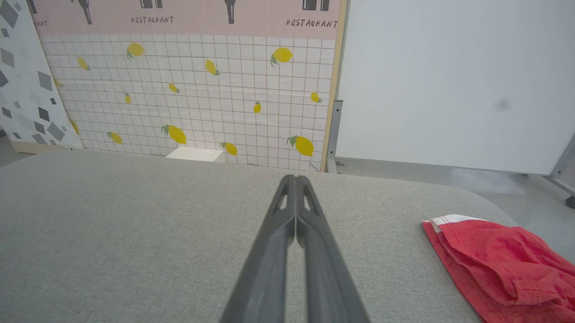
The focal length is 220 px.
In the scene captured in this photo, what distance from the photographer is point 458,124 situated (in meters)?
1.03

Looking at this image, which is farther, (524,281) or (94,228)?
(94,228)

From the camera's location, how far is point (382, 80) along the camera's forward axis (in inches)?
38.75

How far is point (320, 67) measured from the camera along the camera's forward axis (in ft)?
2.70

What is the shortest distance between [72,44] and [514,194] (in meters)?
2.15

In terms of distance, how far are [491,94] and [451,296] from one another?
43.65 inches

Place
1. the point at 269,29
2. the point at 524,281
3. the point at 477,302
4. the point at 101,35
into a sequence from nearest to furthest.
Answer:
the point at 524,281, the point at 477,302, the point at 269,29, the point at 101,35

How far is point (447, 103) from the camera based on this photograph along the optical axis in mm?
993

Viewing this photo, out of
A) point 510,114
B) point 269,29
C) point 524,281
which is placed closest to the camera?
point 524,281

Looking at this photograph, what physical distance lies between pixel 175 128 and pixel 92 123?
1.495 ft

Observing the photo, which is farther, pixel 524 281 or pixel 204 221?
pixel 204 221

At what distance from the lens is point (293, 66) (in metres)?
0.83

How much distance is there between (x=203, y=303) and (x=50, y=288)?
17.0cm

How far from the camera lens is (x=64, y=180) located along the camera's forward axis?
0.40m

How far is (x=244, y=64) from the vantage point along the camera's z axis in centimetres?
85.1

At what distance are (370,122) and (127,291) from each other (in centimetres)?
107.5

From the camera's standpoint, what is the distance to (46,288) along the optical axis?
0.22 m

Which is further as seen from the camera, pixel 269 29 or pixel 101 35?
pixel 101 35

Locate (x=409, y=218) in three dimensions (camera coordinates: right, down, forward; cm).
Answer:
(19.3, 9.2, 35.0)

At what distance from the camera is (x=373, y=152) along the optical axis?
1.15 metres

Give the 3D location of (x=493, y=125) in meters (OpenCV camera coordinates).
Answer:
(0.963, -0.165, 1.010)

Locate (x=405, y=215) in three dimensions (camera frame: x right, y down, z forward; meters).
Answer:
(0.190, 0.089, 0.356)

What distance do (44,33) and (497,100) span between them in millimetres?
2004
